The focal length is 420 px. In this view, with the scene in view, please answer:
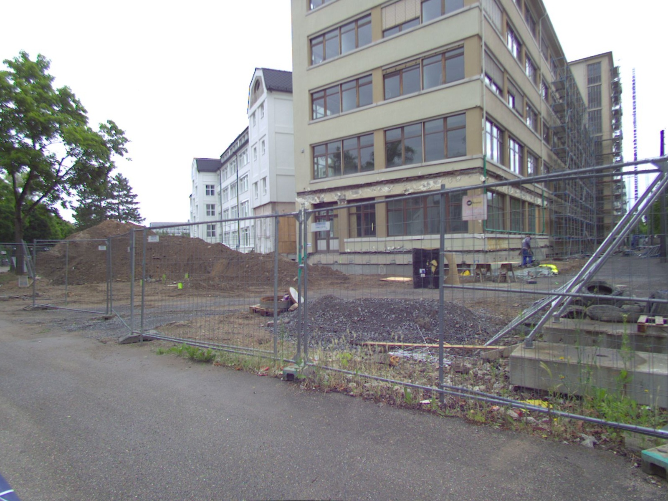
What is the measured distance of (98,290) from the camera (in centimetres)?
1655

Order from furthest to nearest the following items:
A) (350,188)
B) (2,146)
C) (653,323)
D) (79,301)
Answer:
1. (350,188)
2. (2,146)
3. (79,301)
4. (653,323)

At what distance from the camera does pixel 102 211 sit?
244ft

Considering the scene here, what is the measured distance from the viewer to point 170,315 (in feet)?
33.2

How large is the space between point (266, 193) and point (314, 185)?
13691 mm

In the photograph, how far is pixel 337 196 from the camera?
28729mm

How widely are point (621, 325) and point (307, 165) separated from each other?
25886 mm

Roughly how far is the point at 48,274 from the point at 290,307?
70.6 ft

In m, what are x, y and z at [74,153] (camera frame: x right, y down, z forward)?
(-12.76, -4.65, 19.55)

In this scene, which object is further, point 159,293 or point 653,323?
point 159,293

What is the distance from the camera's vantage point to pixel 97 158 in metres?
20.5

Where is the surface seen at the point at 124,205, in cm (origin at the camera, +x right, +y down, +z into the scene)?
(-3938, -826, 7558)

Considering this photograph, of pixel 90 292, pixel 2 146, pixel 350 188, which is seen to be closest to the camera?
pixel 90 292

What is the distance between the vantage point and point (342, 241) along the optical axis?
28.7m

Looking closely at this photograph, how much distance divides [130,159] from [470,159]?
19.1 m

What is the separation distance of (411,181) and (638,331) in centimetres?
2103

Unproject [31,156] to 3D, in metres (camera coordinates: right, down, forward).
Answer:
(-14.12, -4.27, 18.38)

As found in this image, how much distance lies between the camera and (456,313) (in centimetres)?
756

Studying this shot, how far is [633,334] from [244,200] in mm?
62153

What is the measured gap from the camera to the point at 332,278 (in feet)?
66.0

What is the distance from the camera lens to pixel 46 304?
12.6m

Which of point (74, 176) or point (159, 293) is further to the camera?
point (74, 176)
